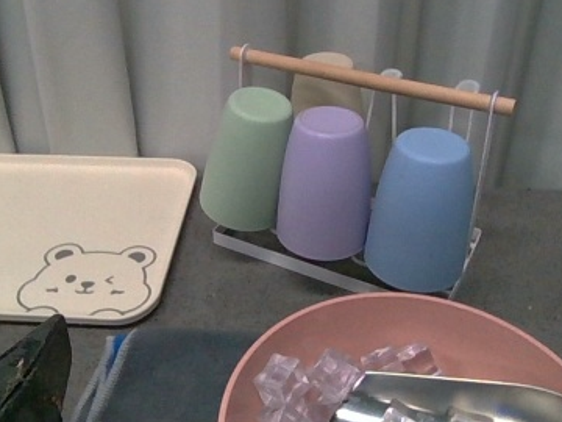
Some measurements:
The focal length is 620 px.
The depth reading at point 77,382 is 463 mm.
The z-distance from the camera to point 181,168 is 721 mm.
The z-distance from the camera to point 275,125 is 485 mm.
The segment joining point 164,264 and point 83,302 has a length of 78 mm.
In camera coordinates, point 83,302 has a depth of 532 mm.
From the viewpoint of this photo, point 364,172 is 478 mm away.
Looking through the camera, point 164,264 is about 567 mm away.
